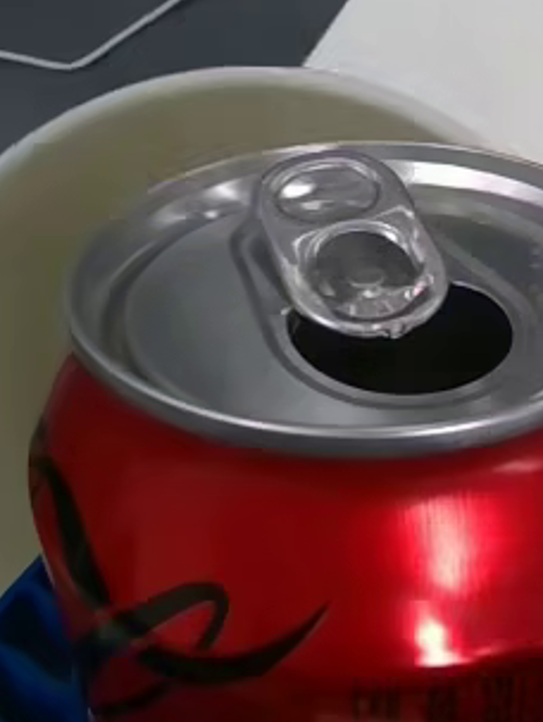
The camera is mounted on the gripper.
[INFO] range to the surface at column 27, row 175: 27 centimetres
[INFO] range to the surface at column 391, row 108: 26 centimetres
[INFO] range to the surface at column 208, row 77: 26 centimetres
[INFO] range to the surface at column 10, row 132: 133 centimetres
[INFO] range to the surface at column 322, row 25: 134 centimetres
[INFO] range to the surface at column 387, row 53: 51 centimetres
